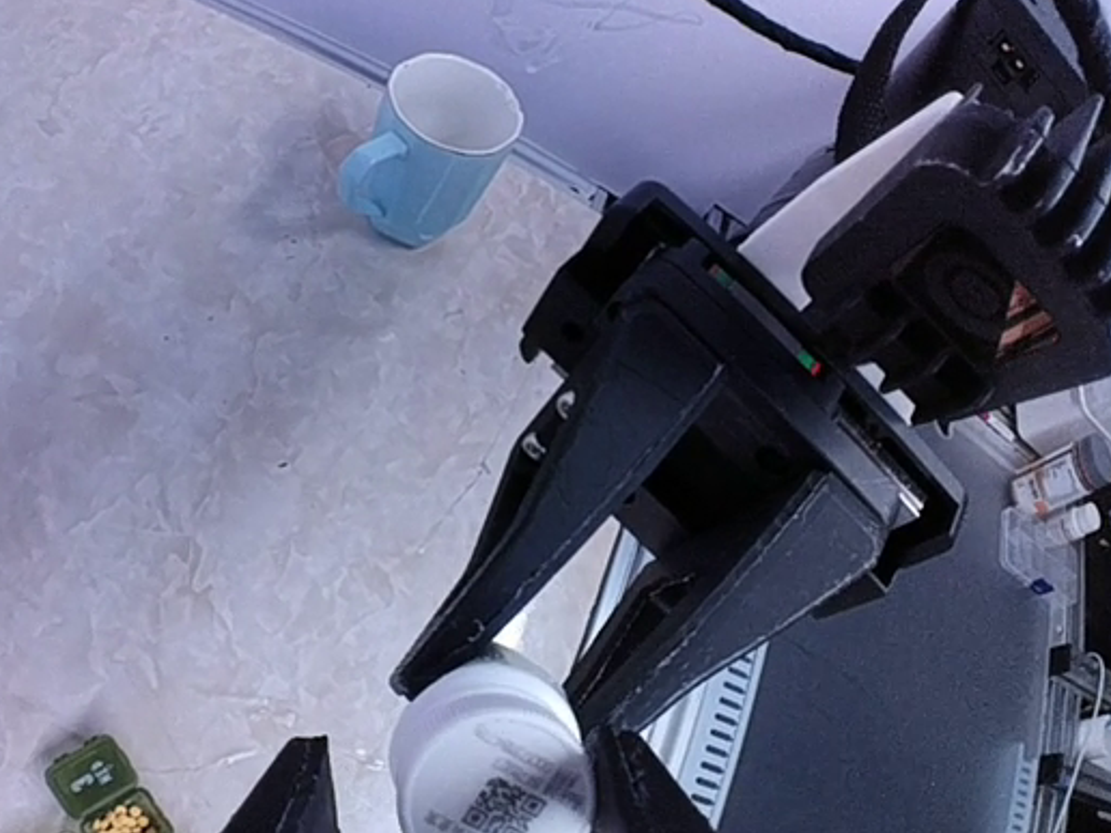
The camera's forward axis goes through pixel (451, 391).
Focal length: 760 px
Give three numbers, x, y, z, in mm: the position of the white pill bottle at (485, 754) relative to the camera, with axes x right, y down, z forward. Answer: (4, 47, 91)
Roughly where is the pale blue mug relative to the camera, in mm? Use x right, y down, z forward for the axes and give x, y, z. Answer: (-3, -178, 444)
